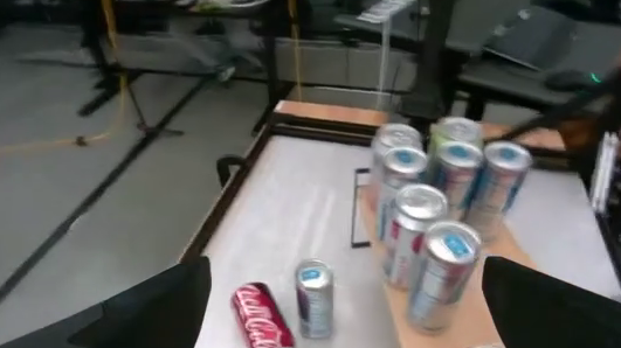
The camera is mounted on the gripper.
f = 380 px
- In a frame centered on the cola can at pixel (267, 334) with image x pointing right, is the x coordinate of the silver can at pixel (452, 237) negative or positive?
= positive
- If this photo were flipped vertically, which side would the silver can at pixel (452, 237) be on, left or right?
= right
